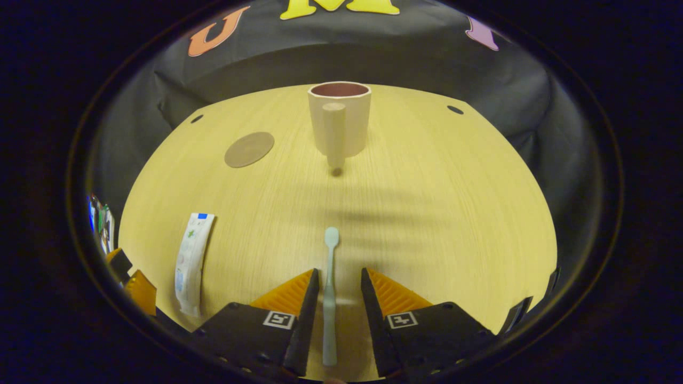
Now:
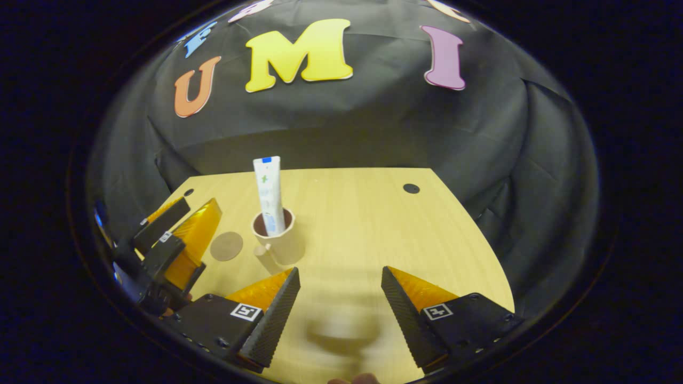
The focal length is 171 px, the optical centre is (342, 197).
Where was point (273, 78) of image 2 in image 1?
[313, 7]
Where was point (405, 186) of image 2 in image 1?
[449, 107]
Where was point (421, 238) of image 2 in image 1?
[480, 152]
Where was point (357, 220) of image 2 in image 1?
[416, 123]
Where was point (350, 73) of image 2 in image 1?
[397, 12]
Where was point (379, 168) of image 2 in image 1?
[419, 92]
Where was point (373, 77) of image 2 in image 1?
[420, 19]
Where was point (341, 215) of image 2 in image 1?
[397, 118]
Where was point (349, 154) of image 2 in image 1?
[392, 73]
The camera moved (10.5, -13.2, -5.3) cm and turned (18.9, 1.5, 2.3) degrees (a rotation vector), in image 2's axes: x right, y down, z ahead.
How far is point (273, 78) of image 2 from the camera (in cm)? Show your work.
Same point in image 1: (313, 7)
Lens distortion: too large to triangulate
Depth ≈ 37.3 cm
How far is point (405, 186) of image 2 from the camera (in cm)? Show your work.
Same point in image 1: (449, 107)
Lens distortion: too large to triangulate
Depth ≈ 50.3 cm
